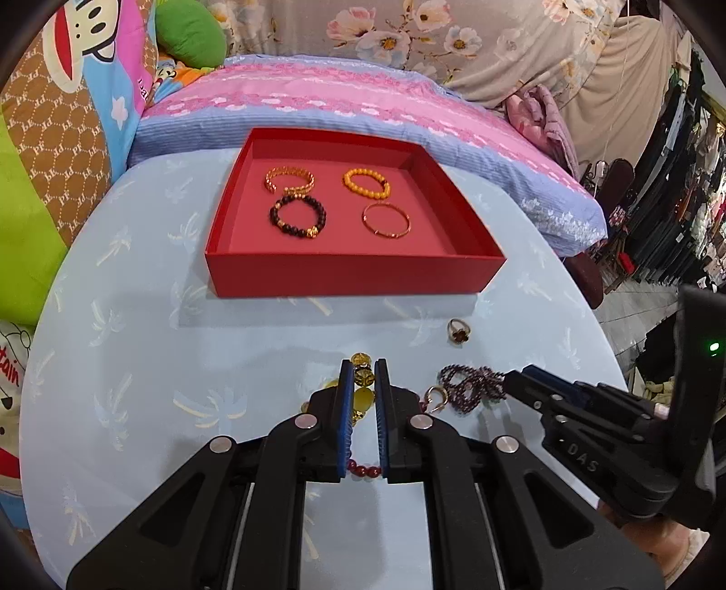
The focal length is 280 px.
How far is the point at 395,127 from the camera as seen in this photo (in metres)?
0.434

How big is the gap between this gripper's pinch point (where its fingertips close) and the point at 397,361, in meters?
0.076

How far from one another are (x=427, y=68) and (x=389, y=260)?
123.5cm

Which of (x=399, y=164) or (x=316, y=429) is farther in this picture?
(x=399, y=164)

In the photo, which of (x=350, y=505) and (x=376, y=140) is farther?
(x=376, y=140)

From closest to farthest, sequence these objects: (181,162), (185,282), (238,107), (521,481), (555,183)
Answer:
(521,481)
(185,282)
(181,162)
(238,107)
(555,183)

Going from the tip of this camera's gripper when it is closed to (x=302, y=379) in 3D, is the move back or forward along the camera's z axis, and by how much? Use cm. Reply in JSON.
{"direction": "forward", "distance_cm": 4.7}

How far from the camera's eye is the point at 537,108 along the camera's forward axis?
2.610 feet

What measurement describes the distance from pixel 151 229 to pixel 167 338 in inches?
5.36

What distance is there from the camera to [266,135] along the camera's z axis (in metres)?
0.308

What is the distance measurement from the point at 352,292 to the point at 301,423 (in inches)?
5.90

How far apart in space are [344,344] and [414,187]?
0.862ft

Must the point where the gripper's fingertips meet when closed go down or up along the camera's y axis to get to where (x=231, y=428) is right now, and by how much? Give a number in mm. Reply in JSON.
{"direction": "down", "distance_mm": 48}

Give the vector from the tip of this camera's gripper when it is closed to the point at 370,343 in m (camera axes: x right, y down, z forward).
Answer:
(0.006, 0.001, 0.075)

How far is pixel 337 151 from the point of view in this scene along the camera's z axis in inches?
13.72

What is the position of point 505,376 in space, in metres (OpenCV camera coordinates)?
(0.101, 0.058, 0.175)

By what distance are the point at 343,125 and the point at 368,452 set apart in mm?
458

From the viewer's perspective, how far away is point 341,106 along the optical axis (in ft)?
1.498

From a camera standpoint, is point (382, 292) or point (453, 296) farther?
point (453, 296)

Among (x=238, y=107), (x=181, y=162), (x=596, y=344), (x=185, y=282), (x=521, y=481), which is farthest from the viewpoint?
(x=238, y=107)

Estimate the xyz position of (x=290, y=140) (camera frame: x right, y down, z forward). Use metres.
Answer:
(-0.097, -0.205, 0.321)

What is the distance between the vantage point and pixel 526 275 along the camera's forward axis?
0.305 metres

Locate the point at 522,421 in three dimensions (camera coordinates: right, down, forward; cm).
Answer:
(13.3, 10.6, 18.9)

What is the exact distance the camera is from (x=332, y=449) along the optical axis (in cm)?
7.0

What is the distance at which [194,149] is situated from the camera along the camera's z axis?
35.6 cm

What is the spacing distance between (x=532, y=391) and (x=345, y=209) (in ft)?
0.824

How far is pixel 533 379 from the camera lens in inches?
6.18
